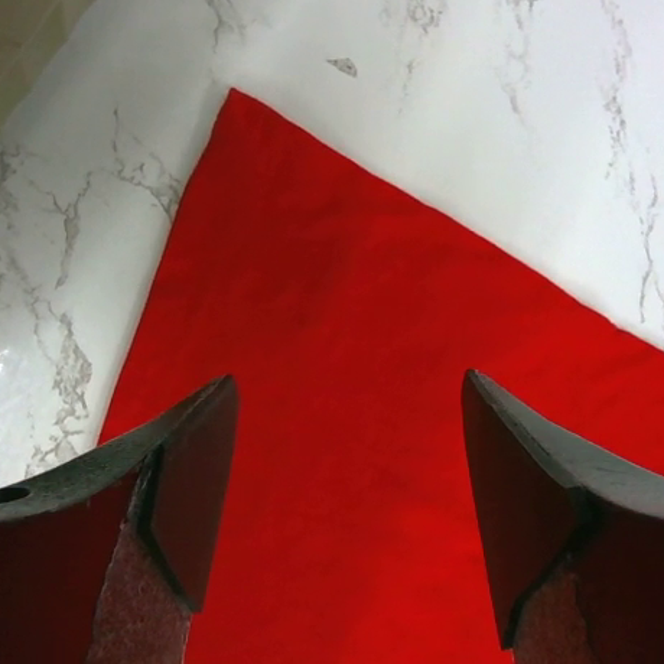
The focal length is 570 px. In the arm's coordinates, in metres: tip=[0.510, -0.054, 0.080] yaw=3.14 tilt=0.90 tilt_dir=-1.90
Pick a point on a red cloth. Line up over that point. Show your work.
Red cloth: pixel (308, 282)
Going straight down, the gripper lands at: (283, 364)
Error right in the image ≈ 0.009 m
Error up in the image ≈ 0.031 m
Image right, in the arm's axes = (cos(yaw), sin(yaw)) = (cos(3.14), sin(3.14)) = (-1.000, 0.002)
Image up, in the arm's axes = (-sin(yaw), cos(yaw)) = (-0.002, -1.000)
Move = error right × image right + error up × image up = 0.009 × (-1.000, 0.002) + 0.031 × (-0.002, -1.000) = (-0.009, -0.031) m
New position = tip + move = (0.510, -0.054) + (-0.009, -0.031) = (0.501, -0.085) m
Distance to move = √((-0.009)² + (-0.031)²) = 0.032 m
Already lined up (within 0.02 m)? 0.032 ≥ 0.02, so no
